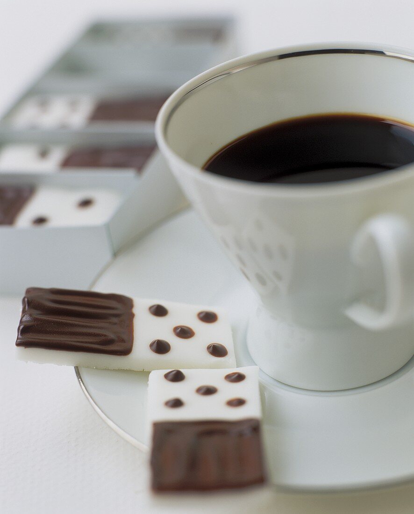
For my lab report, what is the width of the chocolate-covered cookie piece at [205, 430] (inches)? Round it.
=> Somewhere near 1 inch.
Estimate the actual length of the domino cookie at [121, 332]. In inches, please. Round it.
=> It's about 2 inches long.
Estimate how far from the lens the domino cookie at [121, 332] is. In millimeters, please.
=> Roughly 258 millimeters.
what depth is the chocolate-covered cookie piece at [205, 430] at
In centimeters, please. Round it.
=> I'd say 23 centimeters.
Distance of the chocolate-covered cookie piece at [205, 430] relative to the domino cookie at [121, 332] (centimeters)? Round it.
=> ~4 centimeters
